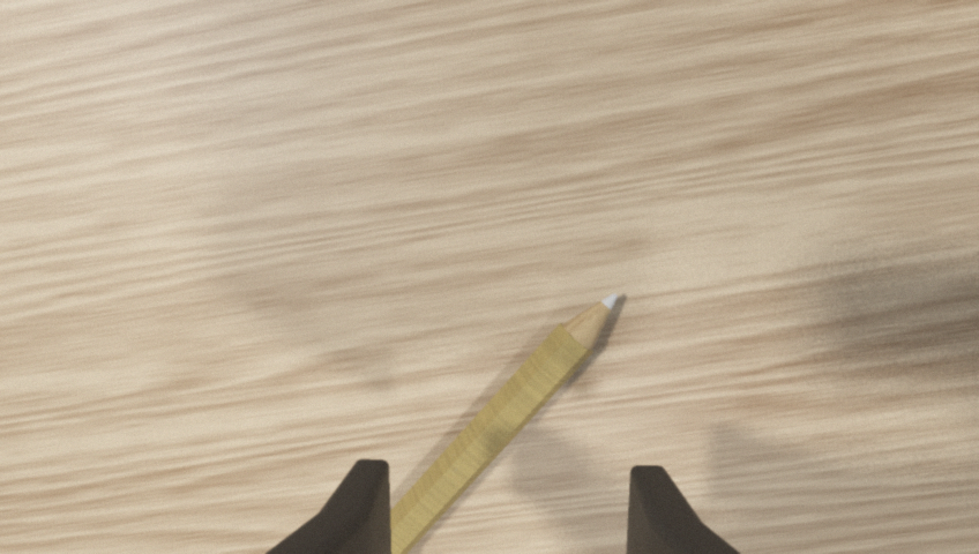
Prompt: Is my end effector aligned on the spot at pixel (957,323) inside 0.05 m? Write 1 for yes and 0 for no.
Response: 0

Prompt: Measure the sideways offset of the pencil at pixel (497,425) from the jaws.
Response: Left by 0.003 m

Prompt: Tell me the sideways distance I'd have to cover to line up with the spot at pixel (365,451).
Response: Left by 0.038 m

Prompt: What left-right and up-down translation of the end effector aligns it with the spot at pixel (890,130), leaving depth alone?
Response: Right by 0.088 m / up by 0.070 m

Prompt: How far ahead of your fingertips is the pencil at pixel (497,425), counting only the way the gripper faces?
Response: 0.038 m

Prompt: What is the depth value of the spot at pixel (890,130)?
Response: 0.150 m

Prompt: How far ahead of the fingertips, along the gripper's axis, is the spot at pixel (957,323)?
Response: 0.049 m

